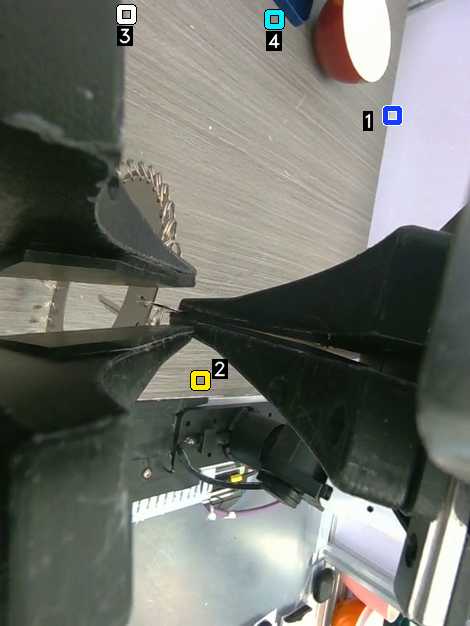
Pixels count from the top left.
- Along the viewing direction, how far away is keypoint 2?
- Around 43.4 cm
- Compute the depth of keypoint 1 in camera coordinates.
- Around 69.1 cm
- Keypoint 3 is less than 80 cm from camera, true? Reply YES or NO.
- YES
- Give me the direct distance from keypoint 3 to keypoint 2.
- Around 35.3 cm
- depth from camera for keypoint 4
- Around 44.4 cm
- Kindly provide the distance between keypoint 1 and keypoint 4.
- Around 34.4 cm
